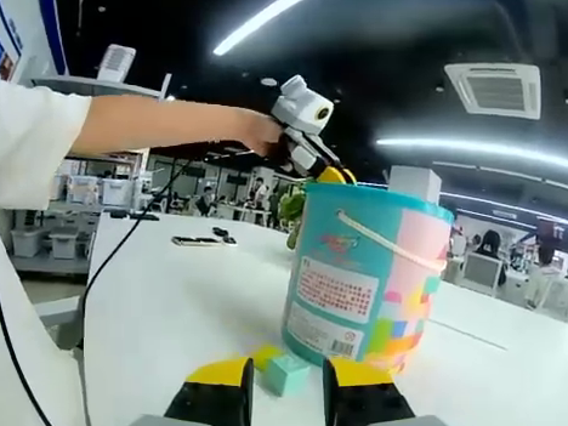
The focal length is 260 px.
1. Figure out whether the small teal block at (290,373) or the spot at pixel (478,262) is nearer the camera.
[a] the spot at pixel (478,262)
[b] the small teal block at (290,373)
[b] the small teal block at (290,373)
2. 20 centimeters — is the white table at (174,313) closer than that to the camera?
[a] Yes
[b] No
[b] No
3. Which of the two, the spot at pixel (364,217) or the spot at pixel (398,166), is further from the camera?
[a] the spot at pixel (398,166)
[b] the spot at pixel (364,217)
[a] the spot at pixel (398,166)
